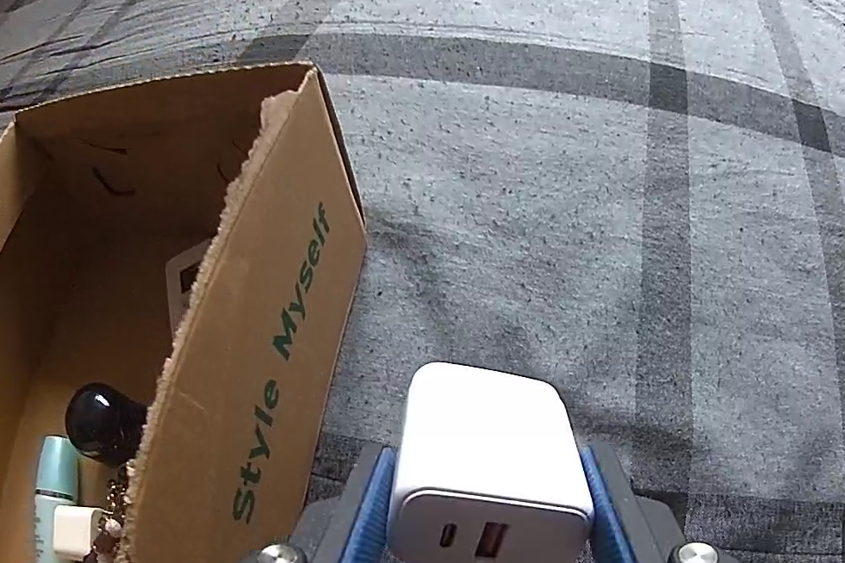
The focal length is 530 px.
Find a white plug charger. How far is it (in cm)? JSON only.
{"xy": [490, 489], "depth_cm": 9.9}
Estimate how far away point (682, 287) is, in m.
0.262
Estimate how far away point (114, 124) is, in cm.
20.9
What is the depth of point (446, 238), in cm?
27.5
